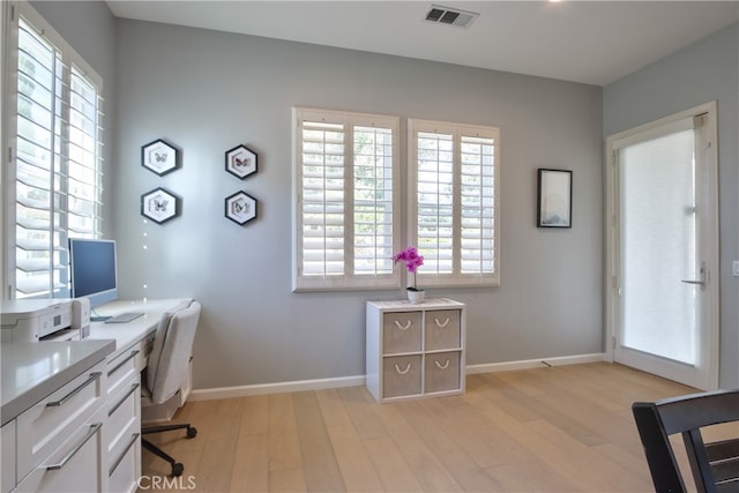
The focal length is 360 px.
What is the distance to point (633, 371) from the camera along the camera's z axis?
11.3 ft

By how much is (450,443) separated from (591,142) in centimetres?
334

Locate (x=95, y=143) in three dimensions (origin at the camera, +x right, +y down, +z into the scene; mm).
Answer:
(-1839, -689, 2381)

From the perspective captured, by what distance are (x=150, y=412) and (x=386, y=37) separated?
3.30 m

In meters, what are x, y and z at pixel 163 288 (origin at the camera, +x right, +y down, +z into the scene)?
(-1.58, 0.32, 2.72)

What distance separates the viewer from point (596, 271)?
12.3 feet

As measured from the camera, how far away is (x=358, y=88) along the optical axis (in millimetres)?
3092

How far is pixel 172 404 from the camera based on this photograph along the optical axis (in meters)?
2.43

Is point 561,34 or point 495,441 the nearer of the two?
point 495,441

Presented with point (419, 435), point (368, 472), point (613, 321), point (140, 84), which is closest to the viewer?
point (368, 472)

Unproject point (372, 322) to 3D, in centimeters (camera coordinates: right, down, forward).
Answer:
(2, 63, 293)

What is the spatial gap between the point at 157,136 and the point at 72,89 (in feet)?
2.09

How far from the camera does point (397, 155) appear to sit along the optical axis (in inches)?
123

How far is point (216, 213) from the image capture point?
9.21ft

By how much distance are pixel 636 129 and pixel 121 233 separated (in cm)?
461

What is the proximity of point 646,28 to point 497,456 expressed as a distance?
11.0 ft

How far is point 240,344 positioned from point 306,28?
255 centimetres

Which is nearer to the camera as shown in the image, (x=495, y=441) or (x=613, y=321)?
(x=495, y=441)

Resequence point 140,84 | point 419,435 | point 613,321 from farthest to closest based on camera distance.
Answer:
point 613,321, point 140,84, point 419,435

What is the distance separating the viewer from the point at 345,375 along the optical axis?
307 cm

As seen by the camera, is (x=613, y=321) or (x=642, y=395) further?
(x=613, y=321)

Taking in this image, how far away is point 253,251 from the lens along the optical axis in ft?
9.46

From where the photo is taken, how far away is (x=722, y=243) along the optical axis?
2.81 metres
